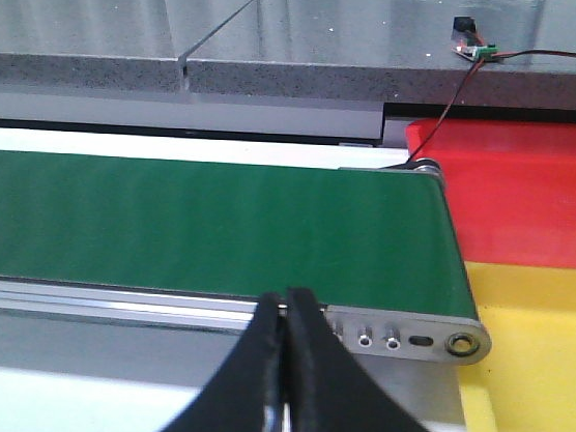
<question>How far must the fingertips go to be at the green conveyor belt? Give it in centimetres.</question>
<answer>roughly 20.0 centimetres</answer>
